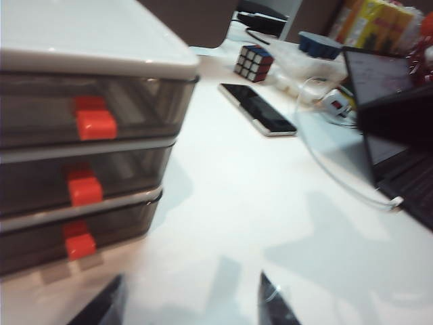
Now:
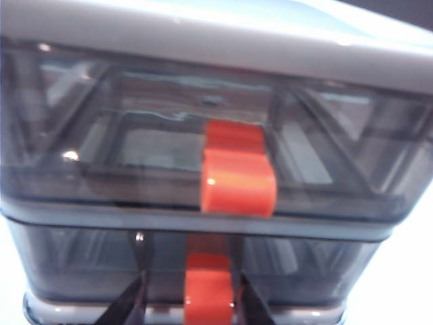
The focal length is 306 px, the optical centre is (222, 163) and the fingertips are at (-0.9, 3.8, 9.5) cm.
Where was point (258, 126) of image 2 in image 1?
[101, 97]
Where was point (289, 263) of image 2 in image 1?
[128, 172]
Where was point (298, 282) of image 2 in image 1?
[135, 177]
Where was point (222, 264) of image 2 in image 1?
[91, 173]
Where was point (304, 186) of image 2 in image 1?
[129, 124]
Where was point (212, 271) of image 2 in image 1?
[84, 178]
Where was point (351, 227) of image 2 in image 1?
[155, 140]
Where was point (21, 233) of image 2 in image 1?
out of view
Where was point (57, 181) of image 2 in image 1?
out of view
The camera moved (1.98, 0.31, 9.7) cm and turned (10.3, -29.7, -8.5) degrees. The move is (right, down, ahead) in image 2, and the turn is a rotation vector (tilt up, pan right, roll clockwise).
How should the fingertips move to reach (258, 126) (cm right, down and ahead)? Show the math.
In image 1: (101, 97)
Lens distortion: small
Without the rotation = (101, 97) rotated by (-10.3, 29.7, 8.5) degrees = (273, 152)
Disparity in y = 152 − 126 = 26 px
Pixels from centre = 152 − 163 = -11 px
Depth = (focal length × move down − pixels from centre × move ahead) ÷ disparity = (306 × 0.31 − (-11) × 9.7) ÷ 26 = (94.86 − (-106.7)) ÷ 26 = 201.56 ÷ 26 = 7.8 cm
Right of the camera = (x − centre x) × depth ÷ focal length = (258 − 222) × 7.8 ÷ 306 = 0.9 cm
Down from the camera = (y − centre y) × depth ÷ focal length = (126 − 163) × 7.8 ÷ 306 = -0.9 cm
Offset = (right, down, depth) − fingertips = (0.9, -0.9, 7.8) − (-0.9, 3.8, 9.5) = (1.8, -4.7, -1.7) cm
Is that point where the fingertips would close? no
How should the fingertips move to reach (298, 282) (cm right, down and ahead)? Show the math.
In image 1: (135, 177)
Lens distortion: small
Without the rotation = (135, 177) rotated by (-10.3, 29.7, 8.5) degrees = (292, 233)
Disparity in y = 233 − 282 = -49 px
Pixels from centre = 233 − 163 = 70 px
Depth = (focal length × move down − pixels from centre × move ahead) ÷ disparity = (306 × 0.31 − 70 × 9.7) ÷ (-49) = (94.86 − 679) ÷ (-49) = -584.14 ÷ (-49) = 11.9 cm
Right of the camera = (x − centre x) × depth ÷ focal length = (298 − 222) × 11.9 ÷ 306 = 3.0 cm
Down from the camera = (y − centre y) × depth ÷ focal length = (282 − 163) × 11.9 ÷ 306 = 4.6 cm
Offset = (right, down, depth) − fingertips = (3.0, 4.6, 11.9) − (-0.9, 3.8, 9.5) = (3.9, 0.8, 2.4) cm
Is that point where the fingertips would close? no
